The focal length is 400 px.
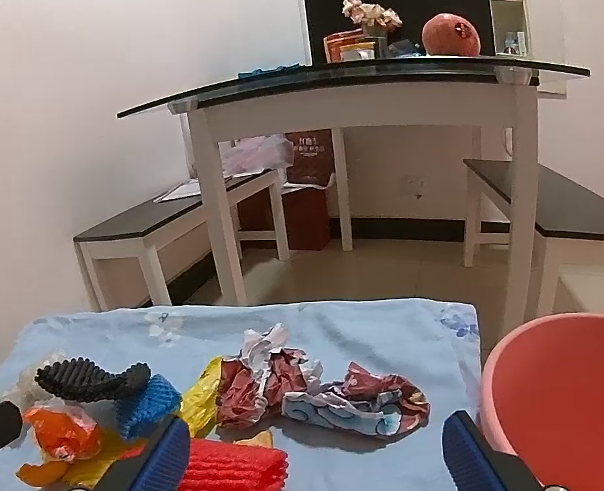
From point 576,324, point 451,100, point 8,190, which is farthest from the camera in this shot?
point 8,190

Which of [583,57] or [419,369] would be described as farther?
[583,57]

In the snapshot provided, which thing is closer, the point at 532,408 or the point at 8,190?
the point at 532,408

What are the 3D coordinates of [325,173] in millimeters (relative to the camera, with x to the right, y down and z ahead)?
(105, -334, 1808)

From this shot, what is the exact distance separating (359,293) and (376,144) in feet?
2.504

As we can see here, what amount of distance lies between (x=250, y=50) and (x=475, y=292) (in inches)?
60.21

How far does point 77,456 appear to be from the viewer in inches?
8.48

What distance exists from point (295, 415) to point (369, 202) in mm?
1753

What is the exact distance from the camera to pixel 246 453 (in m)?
0.195

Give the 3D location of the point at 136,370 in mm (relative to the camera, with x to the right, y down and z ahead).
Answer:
(-128, 91, 275)

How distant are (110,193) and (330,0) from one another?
110.5cm

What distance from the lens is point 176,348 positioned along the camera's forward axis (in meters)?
0.375

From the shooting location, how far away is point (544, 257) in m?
0.667

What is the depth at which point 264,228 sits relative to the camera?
6.471 feet

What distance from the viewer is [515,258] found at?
2.121 ft

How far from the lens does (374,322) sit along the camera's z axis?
0.351 meters

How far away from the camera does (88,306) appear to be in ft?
3.741

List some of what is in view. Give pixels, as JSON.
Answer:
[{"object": "red net", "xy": [233, 472]}]
